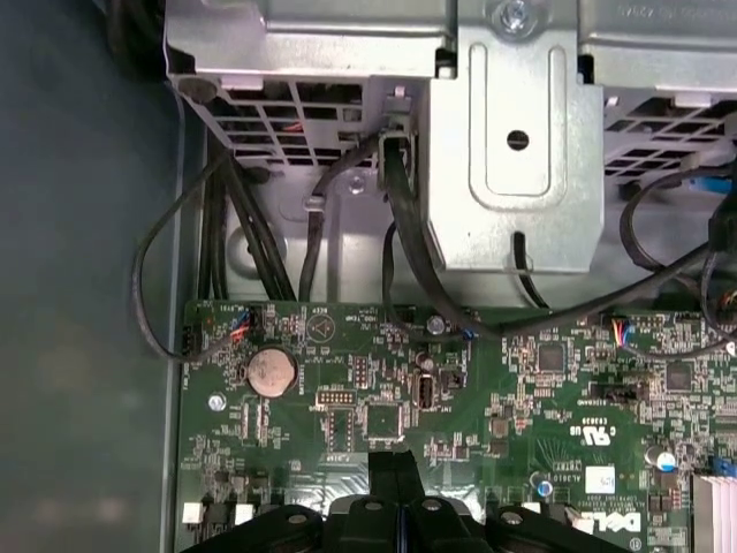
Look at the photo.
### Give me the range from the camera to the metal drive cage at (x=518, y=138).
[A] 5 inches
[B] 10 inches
[A]

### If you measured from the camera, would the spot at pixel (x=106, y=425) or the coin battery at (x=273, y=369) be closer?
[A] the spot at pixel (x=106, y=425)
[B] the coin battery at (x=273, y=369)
[A]

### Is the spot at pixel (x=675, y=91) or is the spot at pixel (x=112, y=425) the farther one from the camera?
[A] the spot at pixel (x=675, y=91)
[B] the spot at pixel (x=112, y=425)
[B]

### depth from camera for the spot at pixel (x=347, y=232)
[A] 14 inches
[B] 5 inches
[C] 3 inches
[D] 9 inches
[D]

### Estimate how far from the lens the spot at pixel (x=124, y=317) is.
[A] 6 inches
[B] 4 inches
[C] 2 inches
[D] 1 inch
[A]

